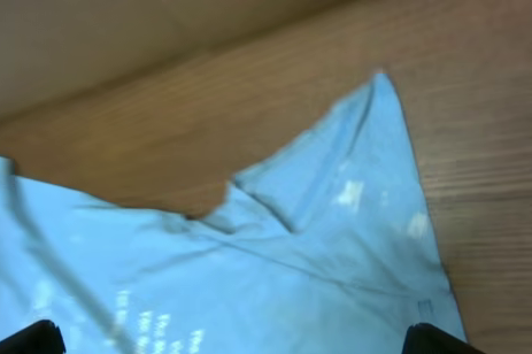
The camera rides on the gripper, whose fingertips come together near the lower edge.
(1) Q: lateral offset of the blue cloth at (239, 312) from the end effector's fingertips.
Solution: right 0.5 cm
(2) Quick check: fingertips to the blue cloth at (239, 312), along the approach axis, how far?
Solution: 18.9 cm
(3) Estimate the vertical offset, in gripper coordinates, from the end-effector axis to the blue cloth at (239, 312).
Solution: down 15.2 cm
